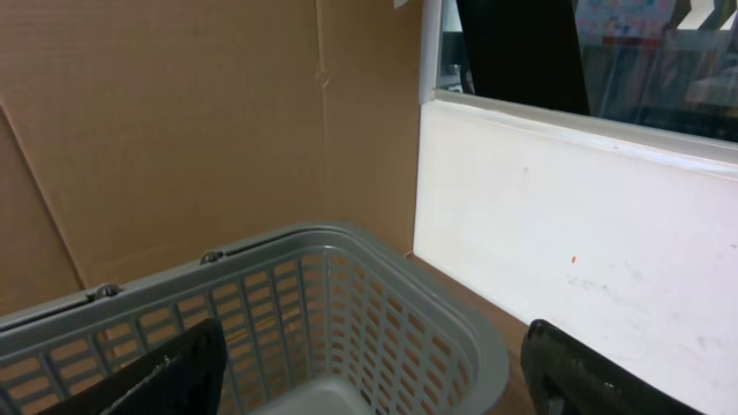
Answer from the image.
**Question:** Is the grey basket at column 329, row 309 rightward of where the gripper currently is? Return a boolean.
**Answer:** false

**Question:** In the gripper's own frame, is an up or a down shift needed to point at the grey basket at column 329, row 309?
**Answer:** down

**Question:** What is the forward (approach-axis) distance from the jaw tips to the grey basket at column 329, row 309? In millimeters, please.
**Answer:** 314 millimeters

